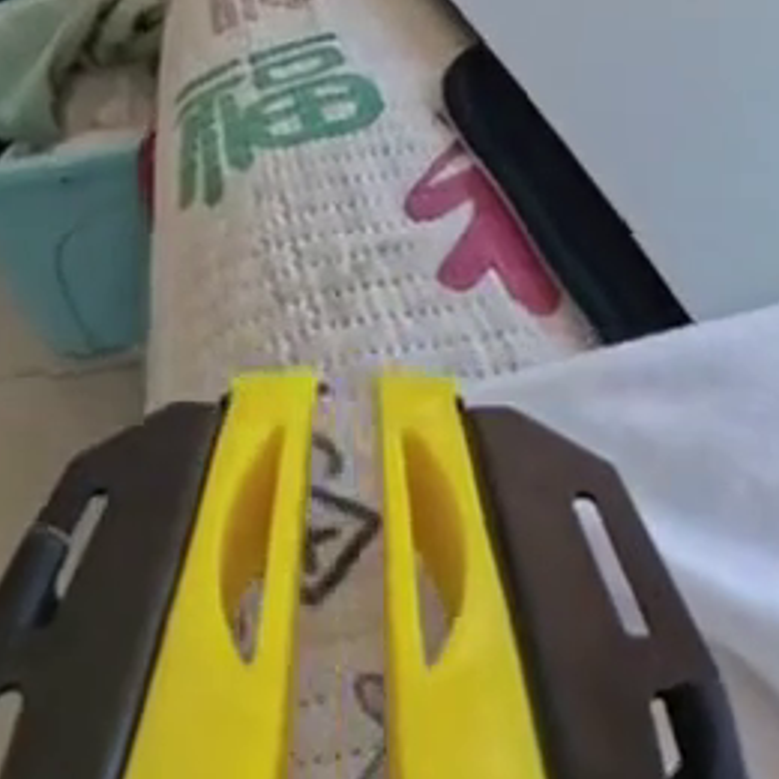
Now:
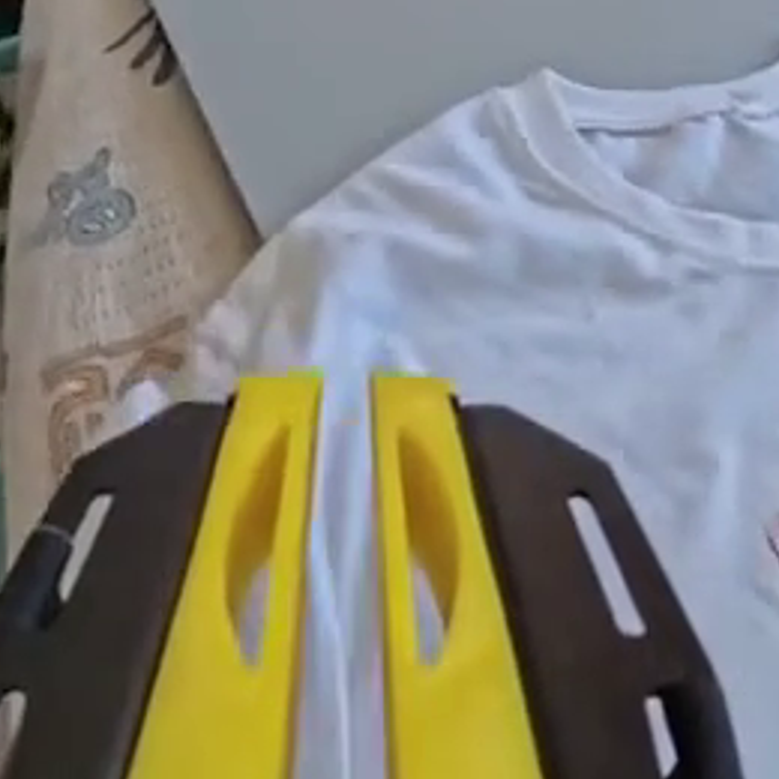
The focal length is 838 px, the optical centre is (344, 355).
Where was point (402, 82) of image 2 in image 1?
out of view
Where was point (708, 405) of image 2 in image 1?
out of view
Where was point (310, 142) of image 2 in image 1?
out of view
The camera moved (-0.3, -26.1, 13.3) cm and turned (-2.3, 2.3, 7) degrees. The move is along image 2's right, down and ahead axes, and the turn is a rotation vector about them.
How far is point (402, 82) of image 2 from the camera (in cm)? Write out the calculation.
Match in image 1: out of view, so can't triangulate
Depth by eye ≈ 42.2 cm
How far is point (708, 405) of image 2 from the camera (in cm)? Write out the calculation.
Match in image 1: out of view, so can't triangulate
Depth by eye ≈ 28.6 cm
